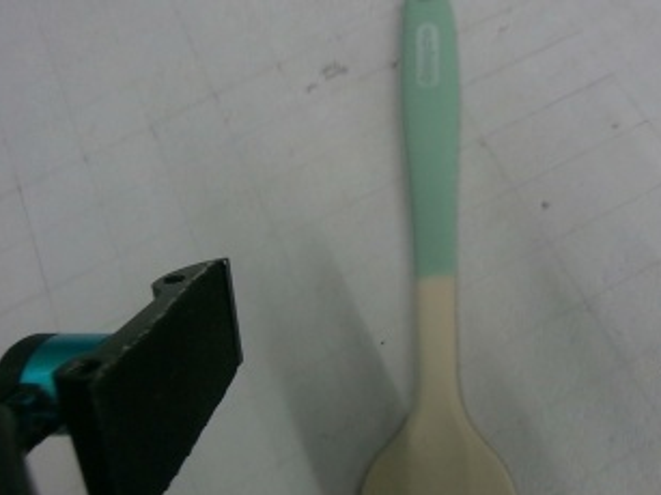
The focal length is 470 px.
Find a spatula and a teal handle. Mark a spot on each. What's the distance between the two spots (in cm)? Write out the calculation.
Spatula: pixel (438, 472), depth ≈ 12.0 cm
Teal handle: pixel (429, 29), depth ≈ 15.5 cm
Offset across the image ≈ 13.2 cm
Depth offset = 15.5 − 12.0 = 3.5 cm
Total distance = √(offset across the image² + depth offset²) = √(13.2² + 3.5²) = 13.7 cm
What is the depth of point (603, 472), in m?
0.118
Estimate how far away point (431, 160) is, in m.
0.142
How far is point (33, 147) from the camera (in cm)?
15.4
